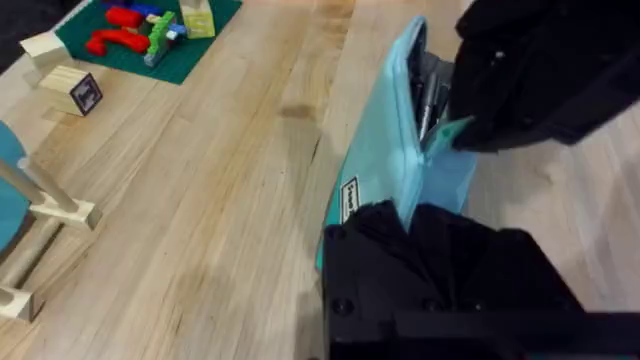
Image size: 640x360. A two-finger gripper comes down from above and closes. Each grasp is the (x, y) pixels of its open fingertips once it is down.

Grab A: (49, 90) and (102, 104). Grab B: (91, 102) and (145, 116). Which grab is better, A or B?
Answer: A

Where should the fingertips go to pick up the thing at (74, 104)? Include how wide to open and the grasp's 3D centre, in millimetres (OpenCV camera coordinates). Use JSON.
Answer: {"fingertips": [[54, 117], [98, 79]], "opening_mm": 55, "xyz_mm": [-219, -79, 332]}

